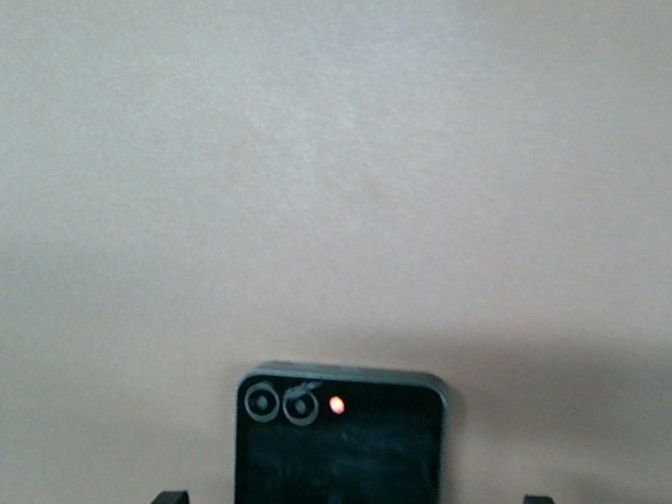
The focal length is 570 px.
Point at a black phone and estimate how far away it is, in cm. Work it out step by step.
Position in the image: (338, 443)
Opposite edges: (237, 480), (439, 494)
Size in pixels = sqrt((439 - 237)**2 + (494 - 480)**2) = 202 px
Real size ~ 6.7 cm
Distance = focal length * real size / size in pixels = 570 * 6.7 / 202 = 18.9 cm
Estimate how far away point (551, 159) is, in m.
0.18
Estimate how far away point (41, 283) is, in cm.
20.9
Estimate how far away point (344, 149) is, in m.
0.19
